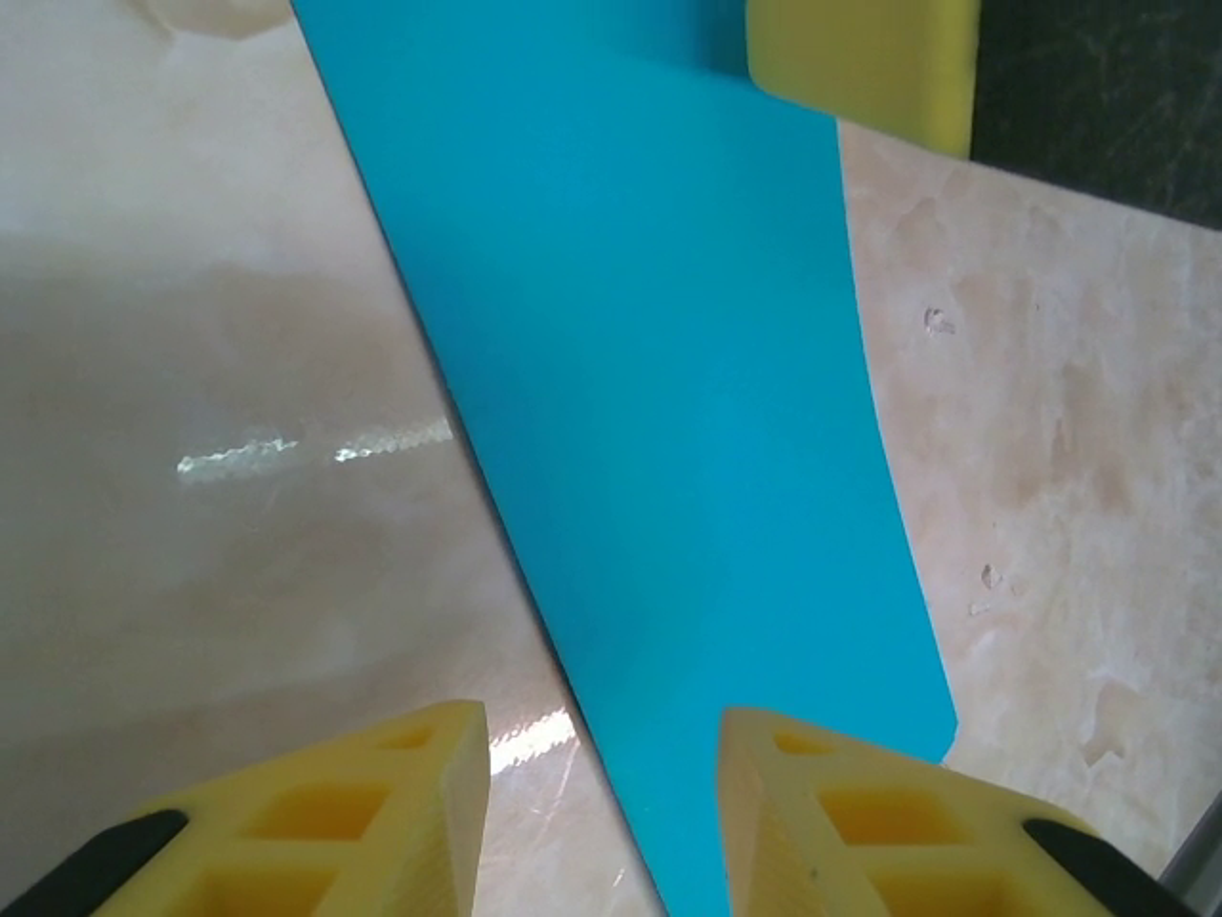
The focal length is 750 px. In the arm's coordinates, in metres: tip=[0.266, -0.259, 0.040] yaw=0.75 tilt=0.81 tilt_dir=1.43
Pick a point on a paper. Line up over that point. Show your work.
Paper: at (669, 383)
Spot straight below the gripper: (494, 692)
Error right in the image ≈ 0.034 m
Error up in the image ≈ 0.050 m
Image right, in the arm's axes = (cos(yaw), sin(yaw)) = (cos(0.75), sin(0.75)) = (0.732, 0.682)
Image up, in the arm's axes = (-sin(yaw), cos(yaw)) = (-0.682, 0.732)
Move = error right * image right + error up * image up = 0.034 * (0.732, 0.682) + 0.050 * (-0.682, 0.732) = (-0.009, 0.060) m
Target = tip + move = (0.266, -0.259) + (-0.009, 0.060) = (0.257, -0.199) m
Length of the move = sqrt((-0.009)^2 + 0.060^2) = 0.061 m
Lined up already (within 0.02 m)? 0.061 >= 0.02, so no
